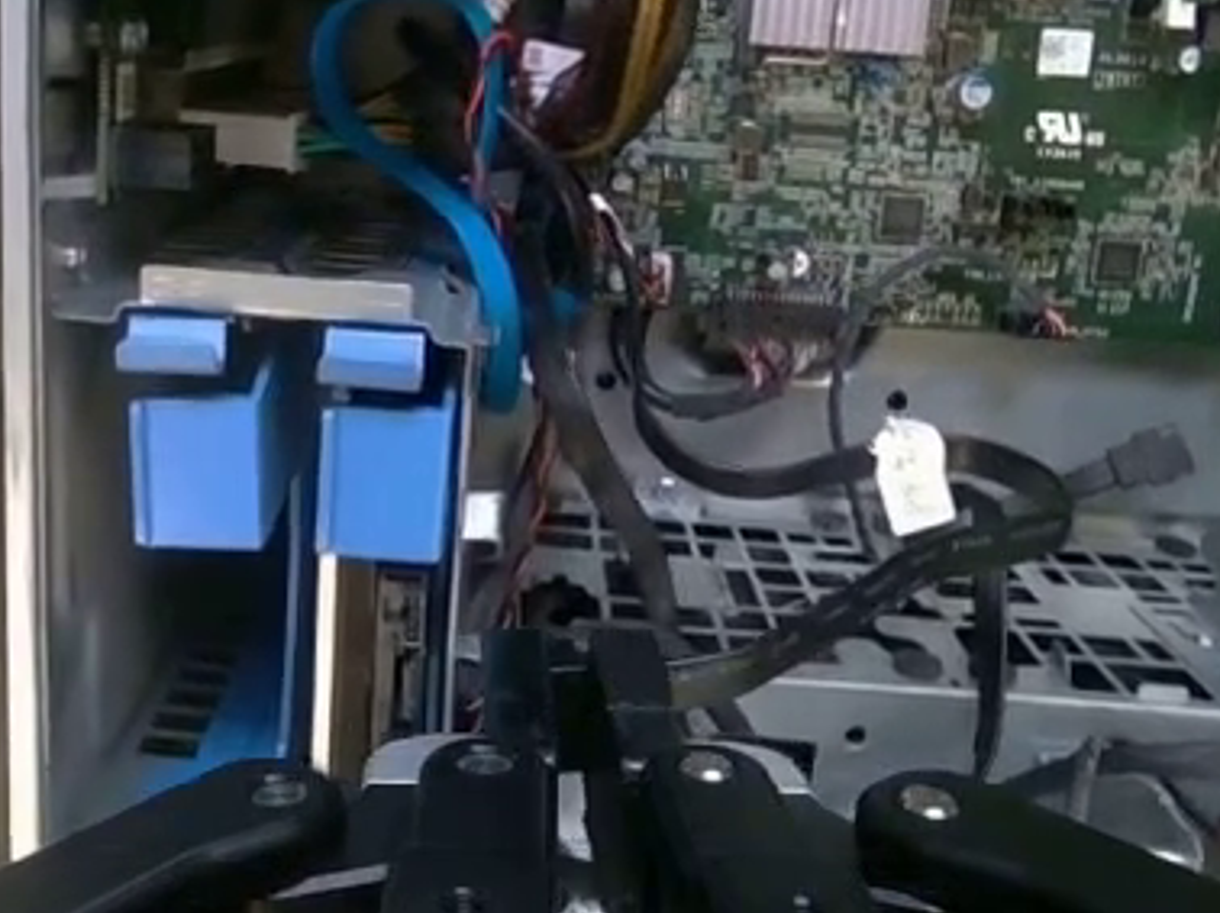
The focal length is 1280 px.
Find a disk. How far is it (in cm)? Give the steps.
Position in the image: (208, 437)
Opposite edges: (130, 454), (292, 454)
Size in the image = 292 - 130 = 162 px
Physical size ~ 2.8 cm
Depth = focal length * physical size / size in the image = 1280 * 2.8 / 162 = 22.1 cm
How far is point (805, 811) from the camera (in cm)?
10.6
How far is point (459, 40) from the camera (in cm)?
26.7
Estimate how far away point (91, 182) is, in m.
0.21
